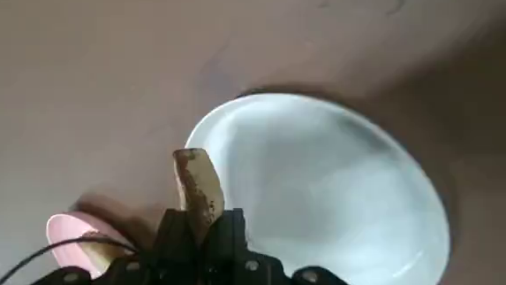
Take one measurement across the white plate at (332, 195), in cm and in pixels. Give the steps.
Actual size ≈ 17.2 cm
Edge pixels: (207, 114), (441, 274)
Apparent size = √((441 − 207)² + (274 − 114)²) = 283 px
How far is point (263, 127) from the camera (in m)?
0.233
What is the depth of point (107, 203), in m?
0.404
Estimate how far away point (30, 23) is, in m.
0.327
